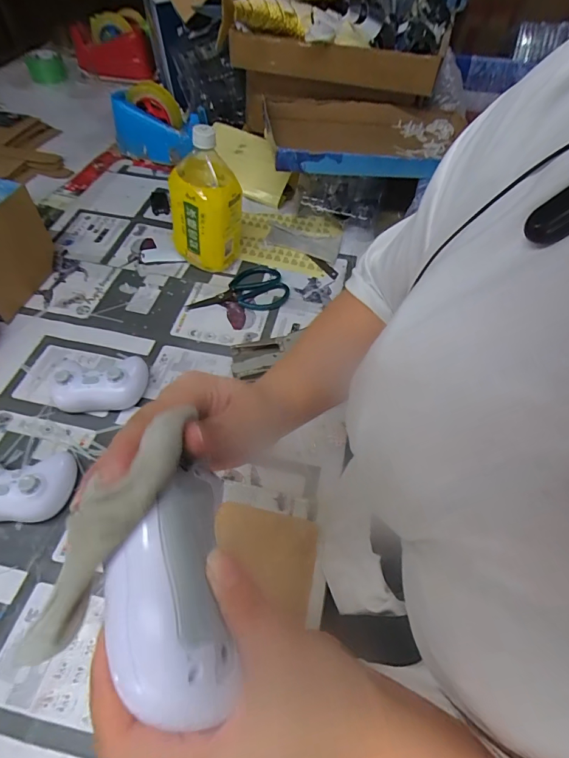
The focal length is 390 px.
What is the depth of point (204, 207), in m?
0.53
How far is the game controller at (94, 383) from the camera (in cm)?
48.5
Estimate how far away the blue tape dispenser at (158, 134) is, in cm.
77.9
